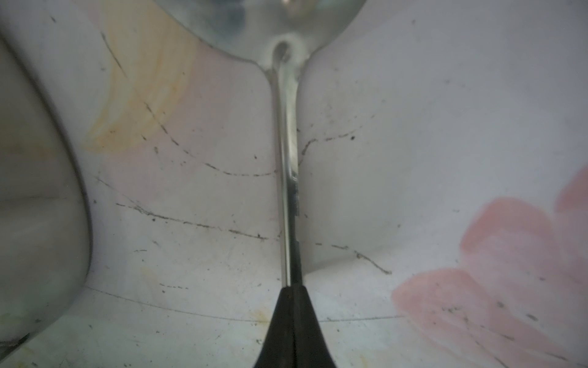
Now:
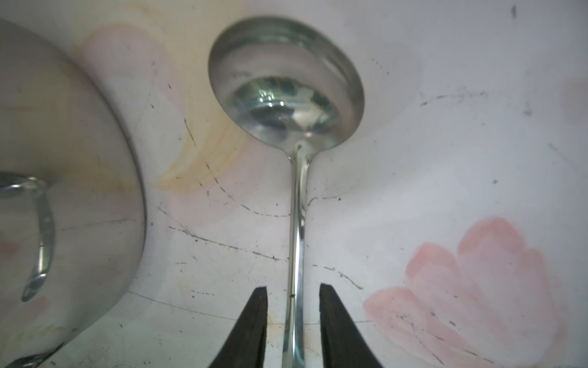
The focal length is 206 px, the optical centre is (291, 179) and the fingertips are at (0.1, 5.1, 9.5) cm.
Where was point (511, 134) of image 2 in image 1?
out of view
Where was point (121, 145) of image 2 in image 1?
[25, 91]
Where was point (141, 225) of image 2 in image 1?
[78, 205]
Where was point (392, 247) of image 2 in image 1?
[439, 208]
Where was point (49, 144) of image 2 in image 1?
out of view
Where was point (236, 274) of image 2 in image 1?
[211, 261]
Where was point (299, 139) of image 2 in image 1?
[279, 32]
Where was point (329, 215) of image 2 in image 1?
[337, 166]
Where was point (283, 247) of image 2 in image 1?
[270, 221]
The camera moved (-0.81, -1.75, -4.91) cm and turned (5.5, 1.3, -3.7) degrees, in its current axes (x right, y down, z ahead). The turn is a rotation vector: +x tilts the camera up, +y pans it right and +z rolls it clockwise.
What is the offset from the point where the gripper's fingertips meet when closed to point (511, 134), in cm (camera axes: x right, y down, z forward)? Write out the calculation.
Match in image 1: out of view, so can't triangulate
Depth by eye: about 10.6 cm
Right of the camera = (x - centre x) * depth / focal length = (511 - 291) * 10.6 / 206 = 11.3 cm
Down from the camera = (y - centre y) * depth / focal length = (134 - 179) * 10.6 / 206 = -2.3 cm
Offset = (right, down, depth) - fingertips = (11.3, -2.3, 10.6) - (0.1, 5.1, 9.5) = (11.2, -7.4, 1.1) cm
Would closing now pinch that exact spot? no
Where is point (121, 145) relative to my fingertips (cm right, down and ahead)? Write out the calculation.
Match in image 1: (25, 91)
Lens distortion: small
Corrected for the turn = (25, 91) rotated by (-5.5, -1.3, 3.7) degrees = (29, 95)
Disparity in x = 29 - 121 = -92 px
Pixels from centre = 29 - 291 = -262 px
Depth = (focal length * move right - pixels from centre * move ahead) / disparity = (206 * (-0.81) - (-262) * (-4.91)) / (-92) = (-166.86 - 1286.42) / (-92) = -1453.28 / (-92) = 15.8 cm
Right of the camera = (x - centre x) * depth / focal length = (121 - 291) * 15.8 / 206 = -13.0 cm
Down from the camera = (y - centre y) * depth / focal length = (145 - 179) * 15.8 / 206 = -2.6 cm
Offset = (right, down, depth) - fingertips = (-13.0, -2.6, 15.8) - (0.1, 5.1, 9.5) = (-13.1, -7.7, 6.3) cm
Would closing now pinch that exact spot? no
